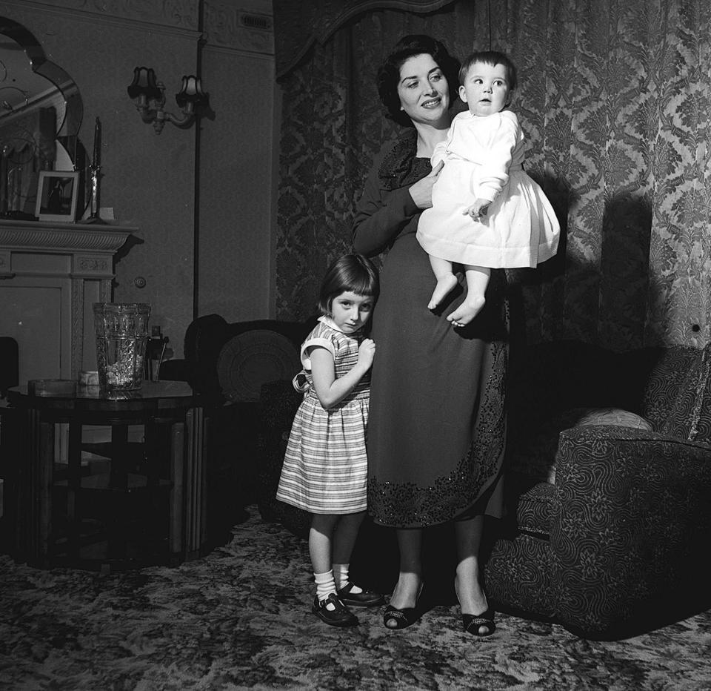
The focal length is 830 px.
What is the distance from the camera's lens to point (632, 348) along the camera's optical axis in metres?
3.13

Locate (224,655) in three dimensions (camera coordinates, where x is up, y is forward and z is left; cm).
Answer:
(-78, 207, 33)

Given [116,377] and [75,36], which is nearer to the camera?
[116,377]

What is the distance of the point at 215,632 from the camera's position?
2.23 meters

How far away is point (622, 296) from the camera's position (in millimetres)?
3146

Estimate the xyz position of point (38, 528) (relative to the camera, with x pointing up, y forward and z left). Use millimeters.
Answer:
(-607, 2756, 1056)

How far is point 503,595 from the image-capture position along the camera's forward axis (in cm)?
231

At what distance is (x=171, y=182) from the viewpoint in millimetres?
5223

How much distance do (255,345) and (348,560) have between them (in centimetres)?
184

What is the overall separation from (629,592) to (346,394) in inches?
35.0

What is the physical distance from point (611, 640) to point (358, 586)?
75 cm

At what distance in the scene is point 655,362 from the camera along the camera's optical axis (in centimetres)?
281

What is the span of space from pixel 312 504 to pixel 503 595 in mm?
593

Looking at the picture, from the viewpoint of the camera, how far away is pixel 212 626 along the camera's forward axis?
7.45 ft

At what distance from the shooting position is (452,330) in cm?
211

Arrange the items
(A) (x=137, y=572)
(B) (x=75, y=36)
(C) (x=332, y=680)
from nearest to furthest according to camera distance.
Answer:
(C) (x=332, y=680) < (A) (x=137, y=572) < (B) (x=75, y=36)

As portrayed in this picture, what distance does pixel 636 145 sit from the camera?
307cm

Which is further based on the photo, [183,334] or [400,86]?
[183,334]

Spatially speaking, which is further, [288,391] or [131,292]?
[131,292]

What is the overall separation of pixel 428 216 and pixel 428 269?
154 millimetres

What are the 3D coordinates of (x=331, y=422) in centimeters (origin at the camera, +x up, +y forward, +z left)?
(-22, 231, 7)

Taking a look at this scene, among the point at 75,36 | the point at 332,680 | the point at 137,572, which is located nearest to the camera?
the point at 332,680

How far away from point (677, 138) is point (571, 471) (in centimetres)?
143
